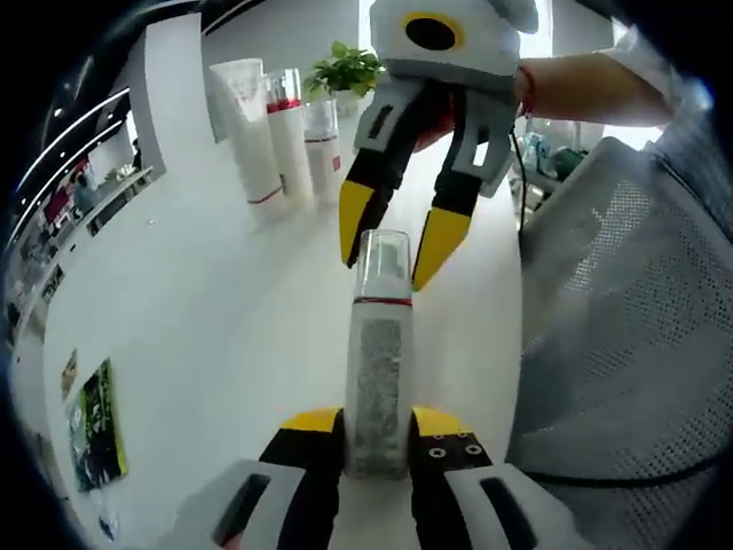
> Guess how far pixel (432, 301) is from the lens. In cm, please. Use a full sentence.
The estimated depth of pixel (432, 301) from the camera is 17.2 cm.
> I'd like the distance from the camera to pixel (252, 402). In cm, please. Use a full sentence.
The distance between the camera and pixel (252, 402) comes out to 12.4 cm.
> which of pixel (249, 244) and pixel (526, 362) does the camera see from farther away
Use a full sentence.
Looking at pixel (249, 244) and pixel (526, 362), the one further back is pixel (249, 244).
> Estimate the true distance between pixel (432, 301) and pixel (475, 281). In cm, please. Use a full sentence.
From pixel (432, 301) to pixel (475, 281) it is 4.5 cm.
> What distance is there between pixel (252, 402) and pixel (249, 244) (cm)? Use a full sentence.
The segment joining pixel (252, 402) and pixel (249, 244) has a length of 16.4 cm.
